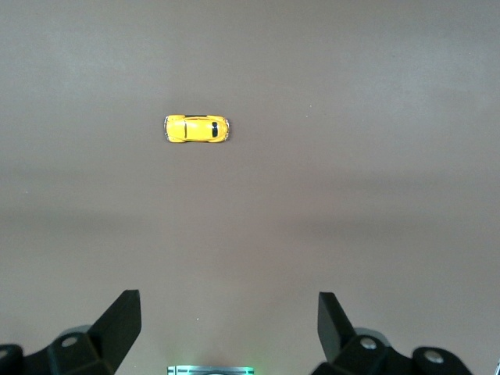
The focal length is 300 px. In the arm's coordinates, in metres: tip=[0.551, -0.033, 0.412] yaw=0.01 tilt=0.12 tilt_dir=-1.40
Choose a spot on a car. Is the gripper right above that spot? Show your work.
Car: pixel (183, 128)
Spot straight below the gripper: (239, 169)
Error right in the picture ≈ -0.092 m
Error up in the picture ≈ 0.078 m
Picture right, in the arm's axes = (cos(yaw), sin(yaw)) = (cos(0.01), sin(0.01)) = (1.000, 0.010)
Picture up, in the arm's axes = (-sin(yaw), cos(yaw)) = (-0.010, 1.000)
Move = error right · picture right + error up · picture up = -0.092 · (1.000, 0.010) + 0.078 · (-0.010, 1.000) = (-0.093, 0.077) m
New position = tip + move = (0.551, -0.033) + (-0.093, 0.077) = (0.458, 0.044) m
Length of the move = √((-0.093)² + 0.077²) = 0.121 m
Lined up (within 0.02 m)? 0.121 ≥ 0.02, so no
